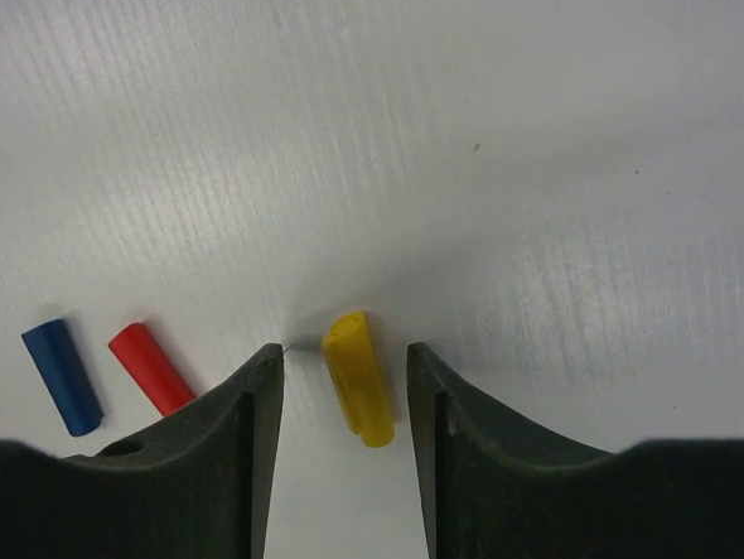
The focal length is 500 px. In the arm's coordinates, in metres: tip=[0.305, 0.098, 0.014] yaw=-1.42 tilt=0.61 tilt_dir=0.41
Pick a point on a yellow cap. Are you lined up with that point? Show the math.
Yellow cap: at (347, 346)
Where the gripper would land if it went straight down: (345, 354)
Error right in the picture: about 0.002 m
Error up in the picture: about 0.004 m
Picture right, in the arm's axes = (cos(yaw), sin(yaw)) = (cos(-1.42), sin(-1.42)) = (0.150, -0.989)
Picture up, in the arm's axes = (-sin(yaw), cos(yaw)) = (0.989, 0.150)
Move = error right * picture right + error up * picture up = 0.002 * (0.150, -0.989) + 0.004 * (0.989, 0.150) = (0.004, -0.001) m
Target = tip + move = (0.305, 0.098) + (0.004, -0.001) = (0.309, 0.097) m
Distance to move = sqrt(0.004^2 + (-0.001)^2) = 0.004 m
Lined up (within 0.02 m)? 0.004 < 0.02, so yes
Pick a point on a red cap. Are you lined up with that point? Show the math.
Red cap: at (134, 346)
Where the gripper would land if it went straight down: (345, 354)
Error right in the picture: about -0.067 m
Error up in the picture: about 0.000 m
Picture right, in the arm's axes = (cos(yaw), sin(yaw)) = (cos(-1.42), sin(-1.42)) = (0.150, -0.989)
Picture up, in the arm's axes = (-sin(yaw), cos(yaw)) = (0.989, 0.150)
Move = error right * picture right + error up * picture up = -0.067 * (0.150, -0.989) + 0.000 * (0.989, 0.150) = (-0.010, 0.066) m
Target = tip + move = (0.305, 0.098) + (-0.010, 0.066) = (0.295, 0.164) m
Distance to move = sqrt((-0.010)^2 + 0.066^2) = 0.067 m
Lined up (within 0.02 m)? 0.067 >= 0.02, so no
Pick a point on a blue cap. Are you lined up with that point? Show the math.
Blue cap: at (51, 345)
Where the gripper would land if it went straight down: (345, 354)
Error right in the picture: about -0.097 m
Error up in the picture: about -0.001 m
Picture right, in the arm's axes = (cos(yaw), sin(yaw)) = (cos(-1.42), sin(-1.42)) = (0.150, -0.989)
Picture up, in the arm's axes = (-sin(yaw), cos(yaw)) = (0.989, 0.150)
Move = error right * picture right + error up * picture up = -0.097 * (0.150, -0.989) + (-0.001) * (0.989, 0.150) = (-0.016, 0.096) m
Target = tip + move = (0.305, 0.098) + (-0.016, 0.096) = (0.289, 0.194) m
Distance to move = sqrt((-0.016)^2 + 0.096^2) = 0.097 m
Lined up (within 0.02 m)? 0.097 >= 0.02, so no
